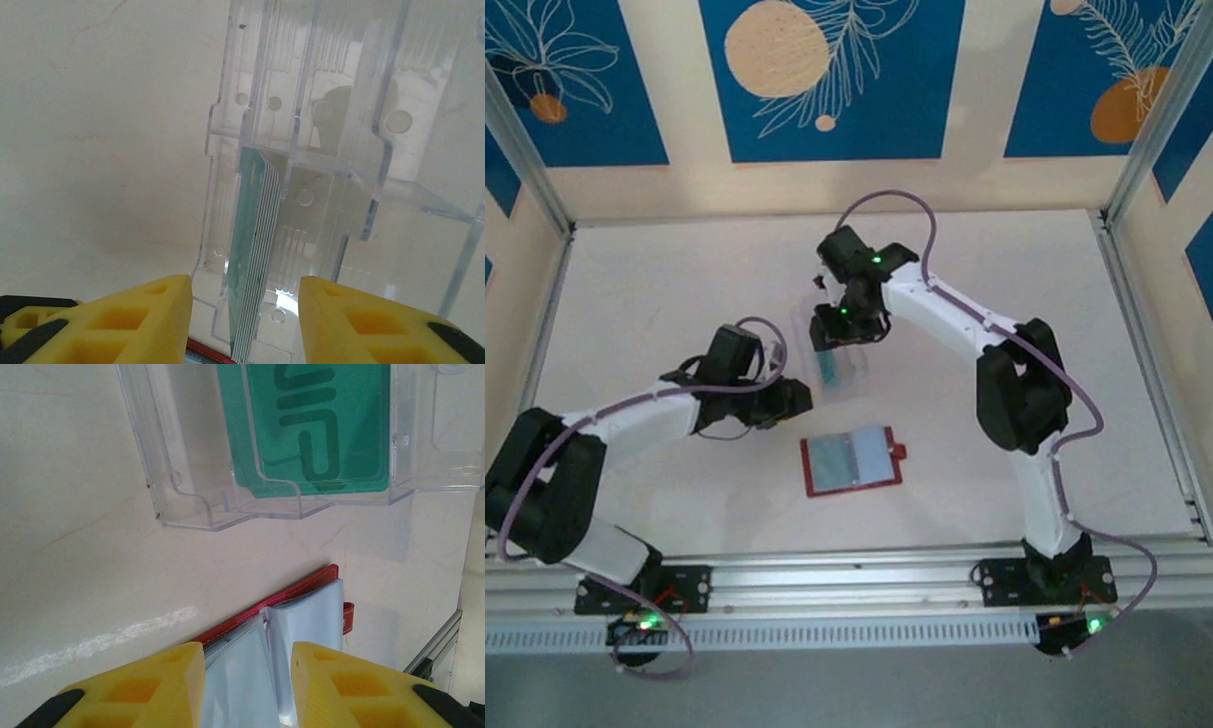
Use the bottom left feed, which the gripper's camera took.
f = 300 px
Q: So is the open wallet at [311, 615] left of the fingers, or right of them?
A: Right
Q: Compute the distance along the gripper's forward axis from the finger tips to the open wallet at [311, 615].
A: 0.085 m
